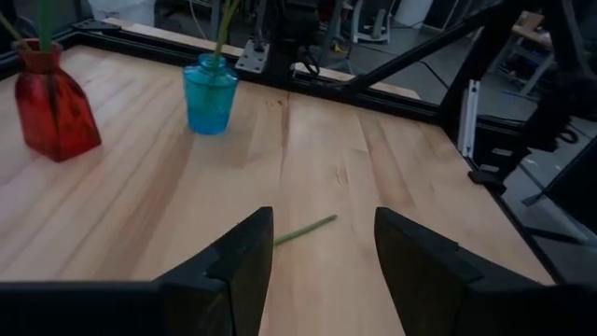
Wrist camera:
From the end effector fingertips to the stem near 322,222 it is 23.4 centimetres.
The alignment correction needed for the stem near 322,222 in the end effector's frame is 1.4 centimetres right and 11.5 centimetres down.
